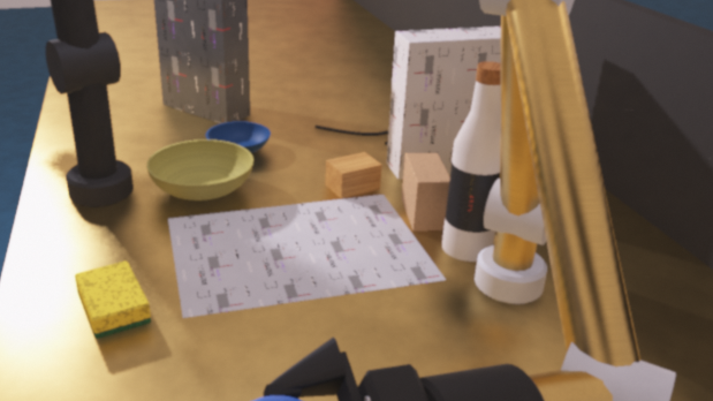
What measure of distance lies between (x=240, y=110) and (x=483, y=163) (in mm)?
542

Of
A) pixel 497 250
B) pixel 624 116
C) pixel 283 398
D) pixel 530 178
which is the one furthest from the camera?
pixel 624 116

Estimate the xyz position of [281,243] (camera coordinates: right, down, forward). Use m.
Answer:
(-0.092, 0.053, 0.856)

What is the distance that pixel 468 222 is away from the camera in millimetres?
819

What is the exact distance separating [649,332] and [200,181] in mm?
594

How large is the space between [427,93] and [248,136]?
0.31m

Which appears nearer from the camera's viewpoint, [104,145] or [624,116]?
[104,145]

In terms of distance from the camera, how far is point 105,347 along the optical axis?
2.214 ft

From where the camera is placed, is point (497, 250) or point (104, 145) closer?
point (497, 250)

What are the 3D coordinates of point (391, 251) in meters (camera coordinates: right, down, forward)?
(0.041, 0.062, 0.852)

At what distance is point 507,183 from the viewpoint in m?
0.70

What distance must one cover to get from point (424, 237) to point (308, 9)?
3.916ft

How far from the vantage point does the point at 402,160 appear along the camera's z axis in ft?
3.31

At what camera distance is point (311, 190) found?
0.98 meters

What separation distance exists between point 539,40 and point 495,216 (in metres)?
0.26

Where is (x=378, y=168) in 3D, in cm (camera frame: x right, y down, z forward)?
(3.0, -4.4, 97.5)

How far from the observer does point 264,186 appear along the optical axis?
0.99m

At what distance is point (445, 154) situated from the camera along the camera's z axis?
102.4 cm

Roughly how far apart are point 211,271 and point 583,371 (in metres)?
0.47

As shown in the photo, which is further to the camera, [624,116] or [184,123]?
[184,123]

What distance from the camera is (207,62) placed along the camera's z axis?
1.14 metres

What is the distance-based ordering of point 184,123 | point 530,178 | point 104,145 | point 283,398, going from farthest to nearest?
point 184,123 → point 104,145 → point 530,178 → point 283,398

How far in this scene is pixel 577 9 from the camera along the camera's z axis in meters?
1.04
